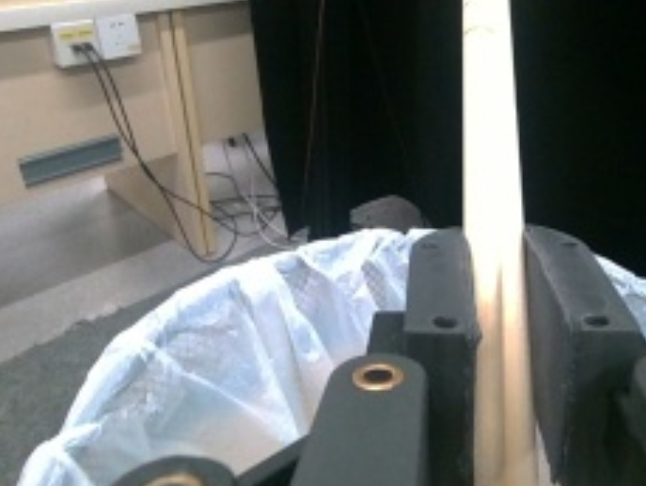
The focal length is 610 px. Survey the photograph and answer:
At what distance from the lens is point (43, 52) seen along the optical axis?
1325 mm

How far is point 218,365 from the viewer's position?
8.85 inches

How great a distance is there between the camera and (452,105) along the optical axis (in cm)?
126.3

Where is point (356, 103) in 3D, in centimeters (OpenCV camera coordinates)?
(8.1, -31.3, 138.5)

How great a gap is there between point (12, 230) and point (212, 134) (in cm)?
72.8

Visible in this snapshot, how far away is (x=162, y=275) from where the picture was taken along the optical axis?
5.691 feet

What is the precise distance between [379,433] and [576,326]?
0.099ft

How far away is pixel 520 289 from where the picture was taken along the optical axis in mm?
109

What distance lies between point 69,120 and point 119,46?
0.625 feet

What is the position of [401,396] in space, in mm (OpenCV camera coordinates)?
(9, 17, 67)

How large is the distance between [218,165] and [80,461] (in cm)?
208.7

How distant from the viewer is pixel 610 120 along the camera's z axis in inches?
39.98

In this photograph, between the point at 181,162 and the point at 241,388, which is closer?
the point at 241,388

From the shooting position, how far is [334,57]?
4.317 ft

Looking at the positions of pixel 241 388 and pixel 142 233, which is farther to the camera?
pixel 142 233

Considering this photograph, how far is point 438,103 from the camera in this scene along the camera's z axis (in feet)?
4.232

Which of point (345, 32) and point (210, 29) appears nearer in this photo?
point (345, 32)

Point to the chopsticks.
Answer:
(495, 120)
